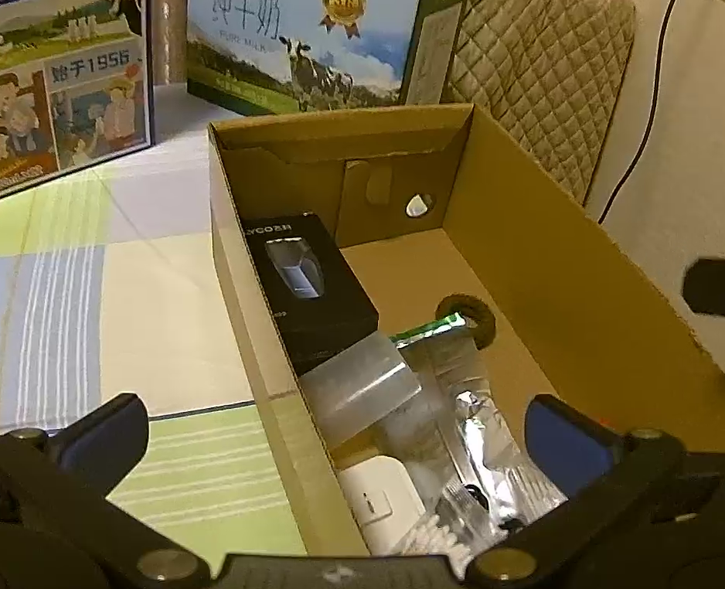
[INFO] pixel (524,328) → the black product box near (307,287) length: 177 millimeters
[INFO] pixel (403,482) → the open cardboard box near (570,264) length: 183 millimeters
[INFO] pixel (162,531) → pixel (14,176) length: 359 millimeters
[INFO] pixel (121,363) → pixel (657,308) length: 345 millimeters
